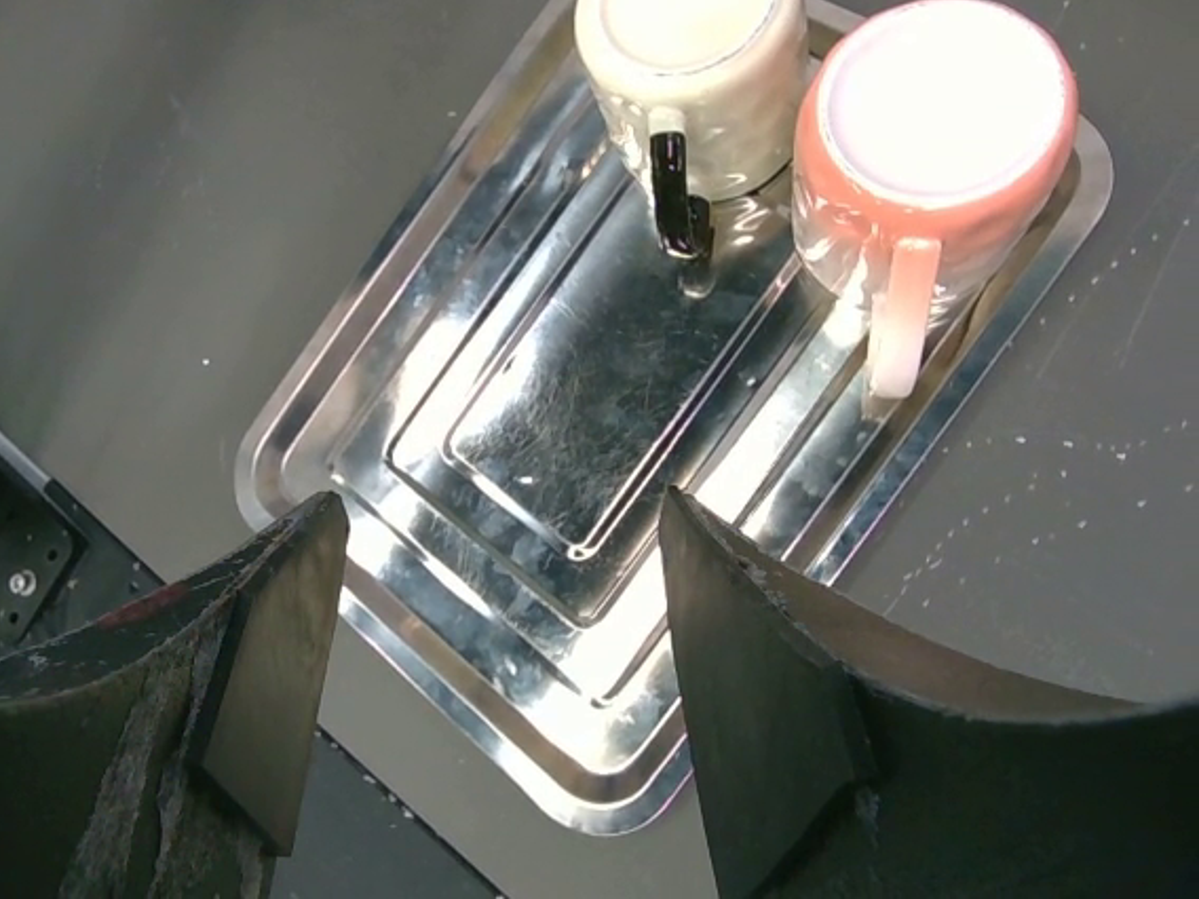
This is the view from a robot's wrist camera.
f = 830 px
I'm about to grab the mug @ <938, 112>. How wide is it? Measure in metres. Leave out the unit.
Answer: 0.085
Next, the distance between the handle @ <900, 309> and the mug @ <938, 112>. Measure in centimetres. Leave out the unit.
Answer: 6.3
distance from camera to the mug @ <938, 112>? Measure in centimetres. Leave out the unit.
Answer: 25.7
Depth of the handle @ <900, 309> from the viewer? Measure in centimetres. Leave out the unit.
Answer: 27.5
